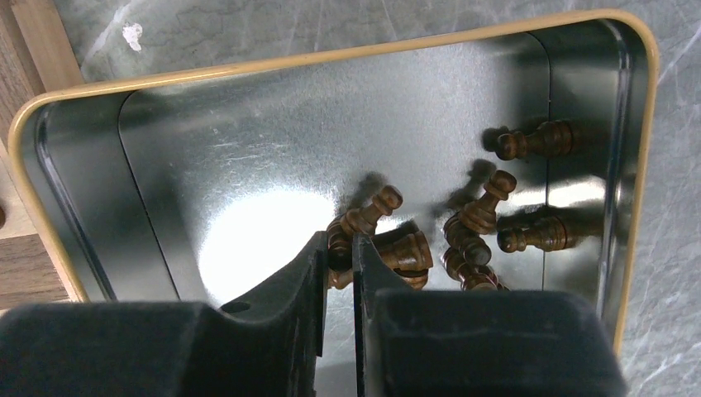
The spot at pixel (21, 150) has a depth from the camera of 9.6 cm.
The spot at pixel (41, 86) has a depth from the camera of 12.1 cm.
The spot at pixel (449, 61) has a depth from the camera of 14.8 cm.
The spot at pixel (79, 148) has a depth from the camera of 11.7 cm.
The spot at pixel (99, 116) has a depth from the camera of 13.0 cm.
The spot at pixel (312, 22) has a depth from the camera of 14.2 cm.
